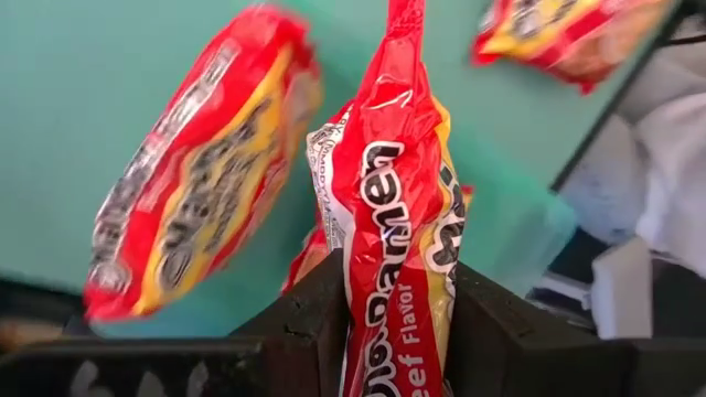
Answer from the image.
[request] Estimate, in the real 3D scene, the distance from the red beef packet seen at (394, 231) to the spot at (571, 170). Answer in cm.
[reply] 29
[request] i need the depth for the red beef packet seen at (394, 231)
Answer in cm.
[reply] 7
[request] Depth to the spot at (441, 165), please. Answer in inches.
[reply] 3
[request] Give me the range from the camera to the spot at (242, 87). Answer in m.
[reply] 0.13
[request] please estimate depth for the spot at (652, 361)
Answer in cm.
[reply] 4
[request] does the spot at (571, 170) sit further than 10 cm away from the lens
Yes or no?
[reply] Yes
